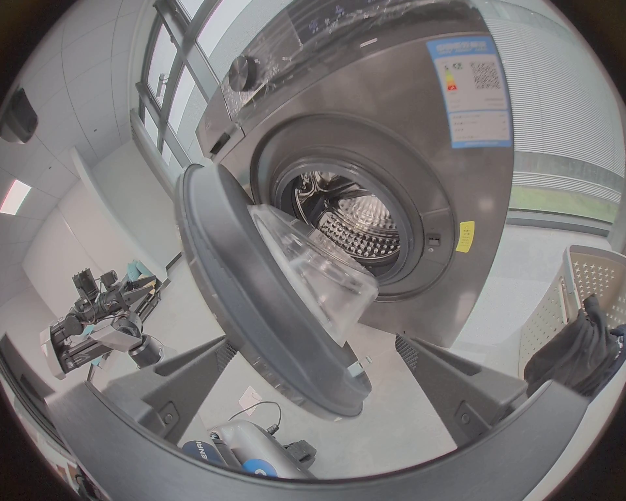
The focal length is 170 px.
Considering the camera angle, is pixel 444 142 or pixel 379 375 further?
pixel 379 375

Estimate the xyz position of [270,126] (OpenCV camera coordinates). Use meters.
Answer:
(-0.068, -0.196, 0.228)

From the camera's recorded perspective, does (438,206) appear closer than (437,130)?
No

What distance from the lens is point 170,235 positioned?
2608mm

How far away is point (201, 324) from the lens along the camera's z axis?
1.178m

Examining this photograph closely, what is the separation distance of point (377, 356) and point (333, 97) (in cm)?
69.5

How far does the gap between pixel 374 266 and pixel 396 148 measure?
310 millimetres

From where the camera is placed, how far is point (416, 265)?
0.924 feet

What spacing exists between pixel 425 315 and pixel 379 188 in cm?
34.0

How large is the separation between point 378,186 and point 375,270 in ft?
0.767

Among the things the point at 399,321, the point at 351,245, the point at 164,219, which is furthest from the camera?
the point at 164,219

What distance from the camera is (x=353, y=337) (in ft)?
2.016

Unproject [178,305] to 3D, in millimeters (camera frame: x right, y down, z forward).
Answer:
(-1573, 644, 1607)

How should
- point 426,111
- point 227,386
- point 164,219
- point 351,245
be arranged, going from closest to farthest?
point 426,111 < point 351,245 < point 227,386 < point 164,219

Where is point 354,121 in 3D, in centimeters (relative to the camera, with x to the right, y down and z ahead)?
(4.9, -15.3, 16.9)

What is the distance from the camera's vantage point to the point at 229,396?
585 mm

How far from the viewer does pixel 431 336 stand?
413 millimetres

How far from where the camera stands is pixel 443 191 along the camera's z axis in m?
0.168

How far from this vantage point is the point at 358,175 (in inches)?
8.88

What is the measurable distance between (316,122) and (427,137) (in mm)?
139

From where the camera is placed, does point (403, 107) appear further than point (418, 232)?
No

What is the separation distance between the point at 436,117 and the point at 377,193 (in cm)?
12.5

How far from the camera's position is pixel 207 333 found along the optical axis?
1.055 m
